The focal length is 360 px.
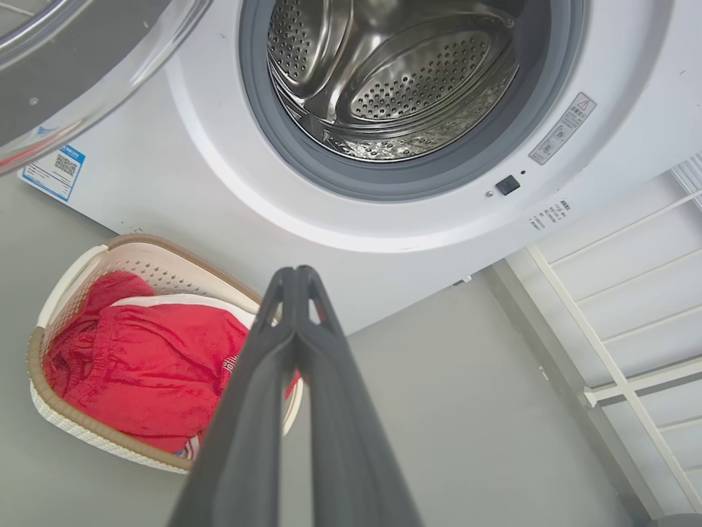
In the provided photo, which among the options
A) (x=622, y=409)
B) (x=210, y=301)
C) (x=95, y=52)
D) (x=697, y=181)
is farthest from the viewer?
(x=622, y=409)

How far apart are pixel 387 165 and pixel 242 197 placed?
0.20 metres

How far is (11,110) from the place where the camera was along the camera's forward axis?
0.20 m

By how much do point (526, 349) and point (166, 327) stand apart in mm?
1660

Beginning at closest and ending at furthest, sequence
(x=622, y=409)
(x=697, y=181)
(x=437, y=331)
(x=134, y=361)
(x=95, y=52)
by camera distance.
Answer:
1. (x=95, y=52)
2. (x=134, y=361)
3. (x=437, y=331)
4. (x=697, y=181)
5. (x=622, y=409)

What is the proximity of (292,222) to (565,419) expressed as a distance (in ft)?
5.38

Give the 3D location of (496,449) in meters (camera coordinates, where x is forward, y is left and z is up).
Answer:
(1.093, -0.415, -0.539)

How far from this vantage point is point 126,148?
1.387ft

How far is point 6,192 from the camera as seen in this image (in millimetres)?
464

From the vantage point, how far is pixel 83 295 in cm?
41.4

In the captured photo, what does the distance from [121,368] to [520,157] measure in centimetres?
53.1

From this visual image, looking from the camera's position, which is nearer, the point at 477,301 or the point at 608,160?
the point at 608,160

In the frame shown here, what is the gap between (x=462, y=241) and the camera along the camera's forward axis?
1.708 feet

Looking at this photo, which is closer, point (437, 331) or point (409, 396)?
point (409, 396)

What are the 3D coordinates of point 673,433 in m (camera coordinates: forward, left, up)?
(1.680, -1.415, -0.748)

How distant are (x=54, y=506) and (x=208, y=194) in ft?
1.33

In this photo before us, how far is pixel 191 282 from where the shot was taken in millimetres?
500

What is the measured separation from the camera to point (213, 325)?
18.36 inches

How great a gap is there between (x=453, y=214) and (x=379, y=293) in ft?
0.59

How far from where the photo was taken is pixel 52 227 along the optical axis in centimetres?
48.8

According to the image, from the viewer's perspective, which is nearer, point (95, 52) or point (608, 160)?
point (95, 52)

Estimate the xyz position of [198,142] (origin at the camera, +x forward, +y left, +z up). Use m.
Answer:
(0.420, 0.188, 0.149)

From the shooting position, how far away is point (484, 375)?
127.3 cm
